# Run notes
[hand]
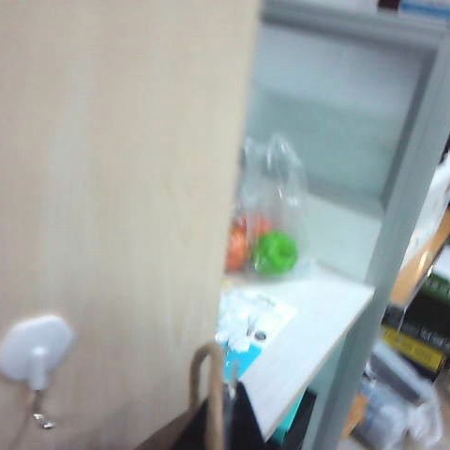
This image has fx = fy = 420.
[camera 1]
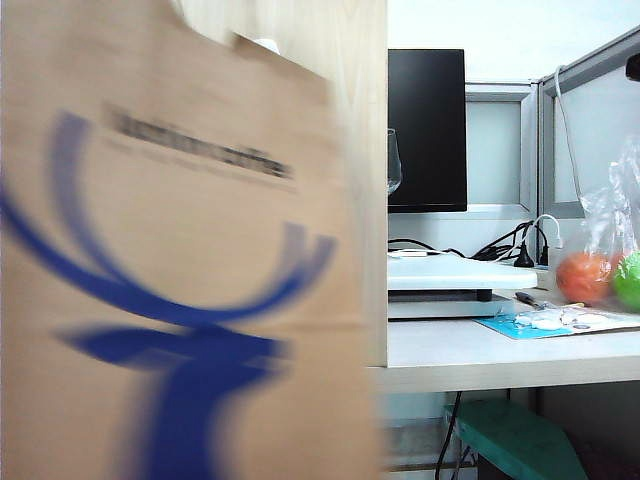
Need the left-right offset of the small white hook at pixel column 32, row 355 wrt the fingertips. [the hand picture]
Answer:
0.094 m left.
